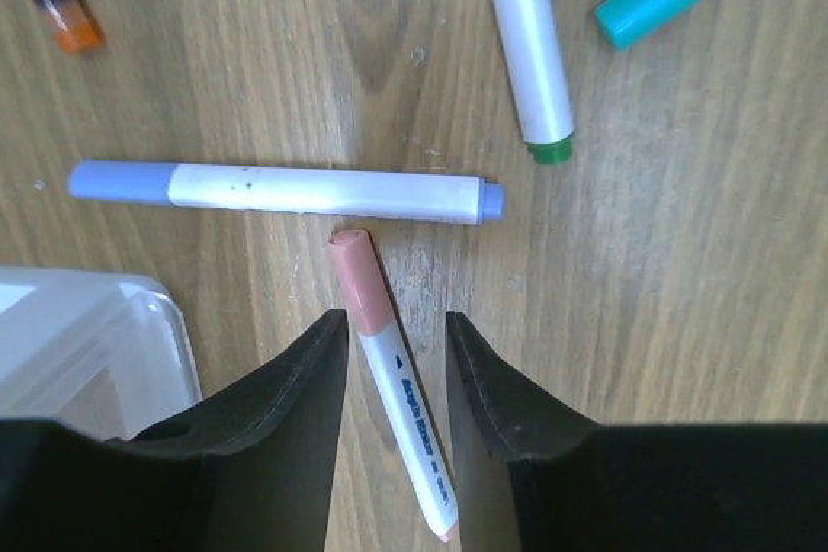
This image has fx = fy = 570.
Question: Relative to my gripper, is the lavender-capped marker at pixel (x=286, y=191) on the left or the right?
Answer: Left for the lavender-capped marker at pixel (x=286, y=191).

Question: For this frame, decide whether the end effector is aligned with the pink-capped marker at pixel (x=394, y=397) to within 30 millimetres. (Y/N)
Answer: N

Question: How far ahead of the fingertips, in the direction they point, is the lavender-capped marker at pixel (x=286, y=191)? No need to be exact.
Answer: Looks like 33 millimetres.

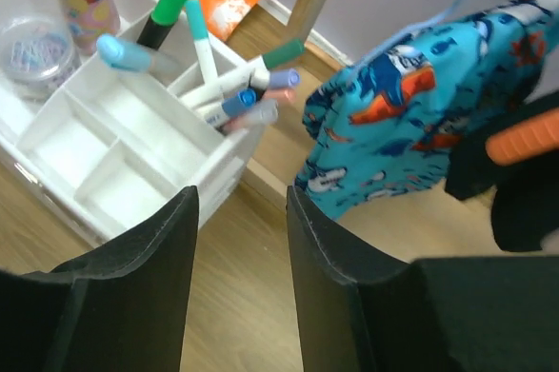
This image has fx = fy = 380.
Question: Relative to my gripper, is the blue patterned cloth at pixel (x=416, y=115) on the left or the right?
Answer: Right for the blue patterned cloth at pixel (x=416, y=115).

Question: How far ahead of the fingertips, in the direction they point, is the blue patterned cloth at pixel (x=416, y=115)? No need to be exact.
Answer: Looks like 123 millimetres.

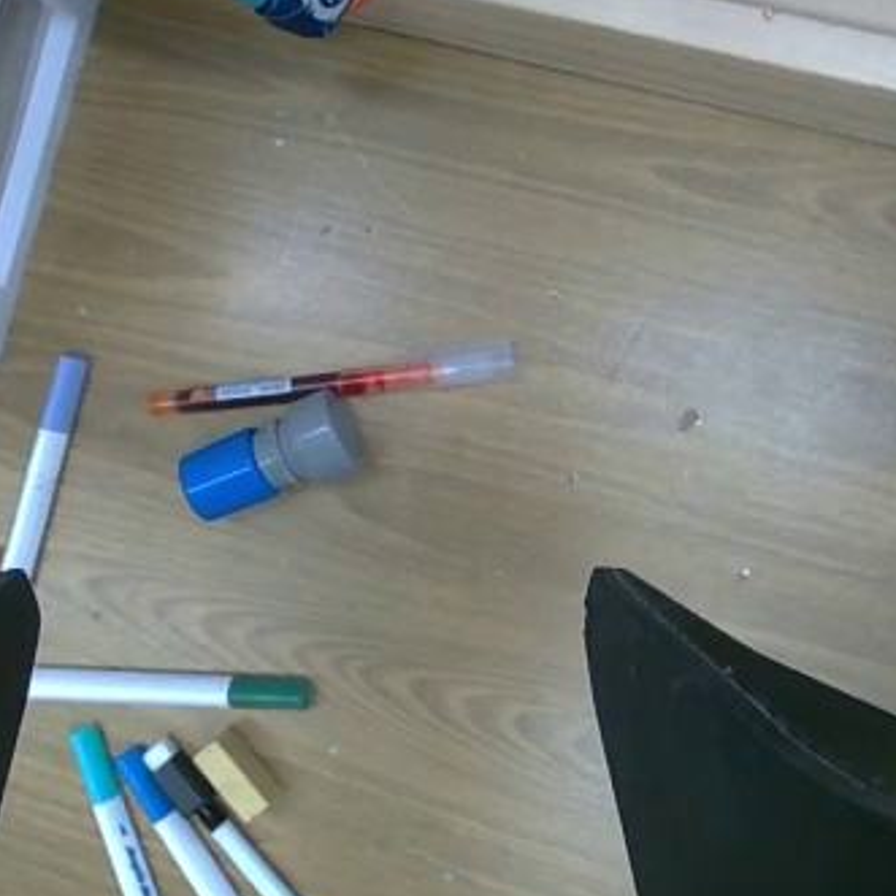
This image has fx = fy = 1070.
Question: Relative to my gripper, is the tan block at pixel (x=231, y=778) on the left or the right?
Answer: Left for the tan block at pixel (x=231, y=778).

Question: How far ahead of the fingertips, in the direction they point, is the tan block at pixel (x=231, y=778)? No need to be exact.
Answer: Looks like 85 millimetres.

